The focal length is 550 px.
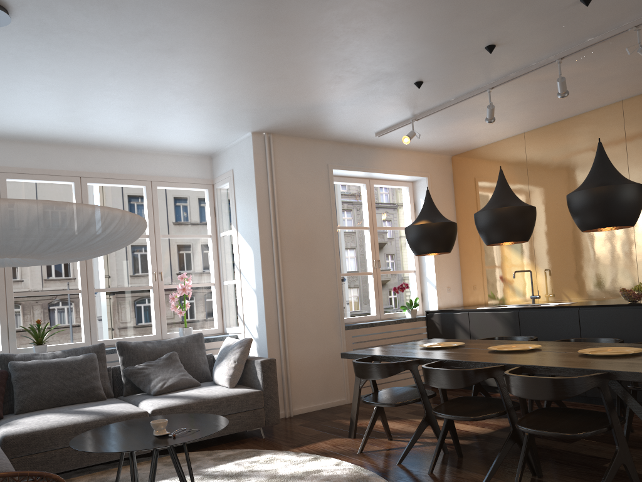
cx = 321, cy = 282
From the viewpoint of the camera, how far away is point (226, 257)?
31.4 m

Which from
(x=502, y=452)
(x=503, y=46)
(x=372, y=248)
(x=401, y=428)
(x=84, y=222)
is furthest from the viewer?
(x=372, y=248)

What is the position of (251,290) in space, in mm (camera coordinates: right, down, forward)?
(-693, 75, 5546)

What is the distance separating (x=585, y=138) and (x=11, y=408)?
226 inches

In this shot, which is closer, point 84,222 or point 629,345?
point 84,222

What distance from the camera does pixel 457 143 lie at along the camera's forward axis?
6405mm

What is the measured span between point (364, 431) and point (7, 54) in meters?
3.71

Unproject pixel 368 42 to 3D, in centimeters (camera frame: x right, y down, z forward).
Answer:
(31, -158, 366)

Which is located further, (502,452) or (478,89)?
(478,89)

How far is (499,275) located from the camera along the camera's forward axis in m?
6.51

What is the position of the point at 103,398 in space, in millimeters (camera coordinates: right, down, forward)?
(-1768, 941, 4500)

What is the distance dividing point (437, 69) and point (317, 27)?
120 cm

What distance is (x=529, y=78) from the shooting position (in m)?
4.53

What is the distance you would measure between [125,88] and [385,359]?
2.77 metres

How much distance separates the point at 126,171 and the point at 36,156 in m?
0.82

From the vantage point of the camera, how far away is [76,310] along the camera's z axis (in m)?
54.0

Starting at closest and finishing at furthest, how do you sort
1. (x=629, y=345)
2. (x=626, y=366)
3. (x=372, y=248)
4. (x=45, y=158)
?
1. (x=626, y=366)
2. (x=629, y=345)
3. (x=45, y=158)
4. (x=372, y=248)

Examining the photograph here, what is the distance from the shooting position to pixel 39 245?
2.57 m

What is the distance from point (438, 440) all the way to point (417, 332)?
117 inches

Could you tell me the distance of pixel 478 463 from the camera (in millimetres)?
3563

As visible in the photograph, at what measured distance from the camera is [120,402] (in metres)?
4.37

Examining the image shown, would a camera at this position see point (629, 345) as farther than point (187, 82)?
No

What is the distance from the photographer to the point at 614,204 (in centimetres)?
308
